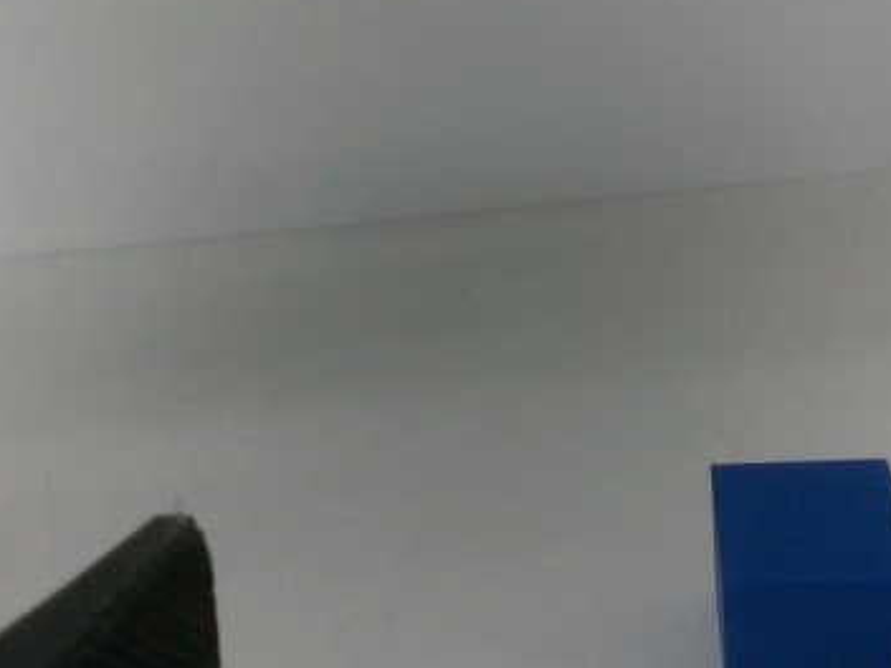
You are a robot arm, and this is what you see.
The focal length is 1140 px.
Estimate depth: the blue cube. Answer in millimetres. Just the number. -> 301
How should I move, left or right, to get my gripper in line with the blue cube? -> right
